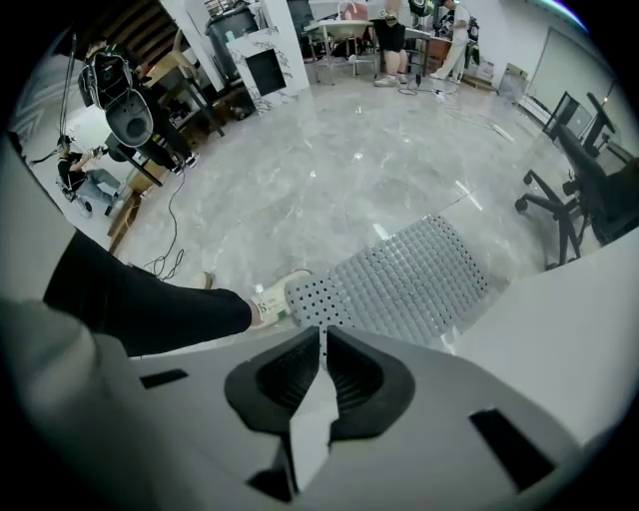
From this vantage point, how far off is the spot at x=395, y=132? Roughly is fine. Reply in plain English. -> Its depth is about 28 inches.
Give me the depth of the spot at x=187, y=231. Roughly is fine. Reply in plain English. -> Around 28 inches.
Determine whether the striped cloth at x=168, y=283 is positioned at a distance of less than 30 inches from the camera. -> I can't tell, because I don't see any striped cloth.
